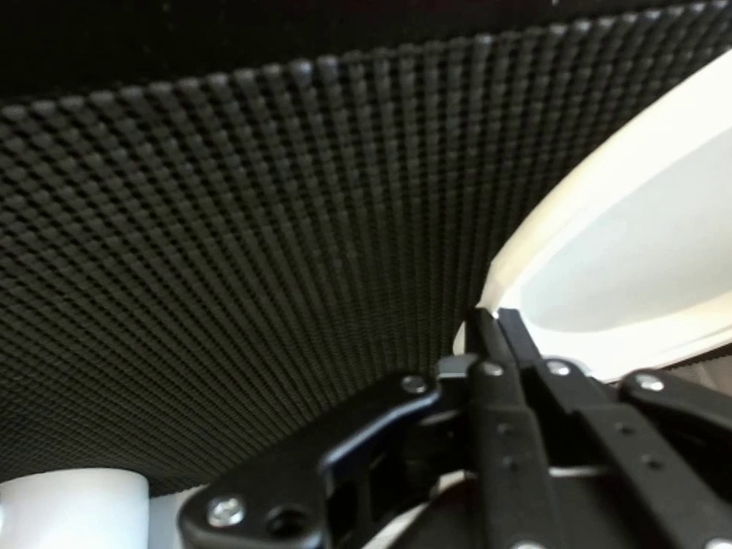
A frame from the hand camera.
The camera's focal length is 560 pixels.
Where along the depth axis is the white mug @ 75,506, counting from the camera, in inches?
Around 11 in.

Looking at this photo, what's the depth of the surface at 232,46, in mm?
Roughly 104 mm from the viewpoint.

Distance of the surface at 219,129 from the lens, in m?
It's about 0.12 m away.

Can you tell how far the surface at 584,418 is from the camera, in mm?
99 mm or so.

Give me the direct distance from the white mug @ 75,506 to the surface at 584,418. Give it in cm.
Estimated: 28 cm.

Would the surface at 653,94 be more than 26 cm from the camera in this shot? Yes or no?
No

